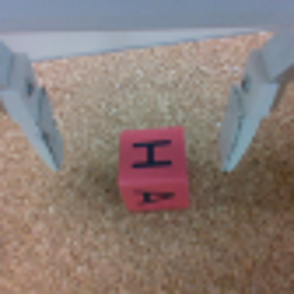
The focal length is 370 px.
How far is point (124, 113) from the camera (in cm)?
25.6
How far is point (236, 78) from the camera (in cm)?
26.4
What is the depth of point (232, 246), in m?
0.197
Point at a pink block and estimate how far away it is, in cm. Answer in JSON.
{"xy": [152, 173], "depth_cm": 18.4}
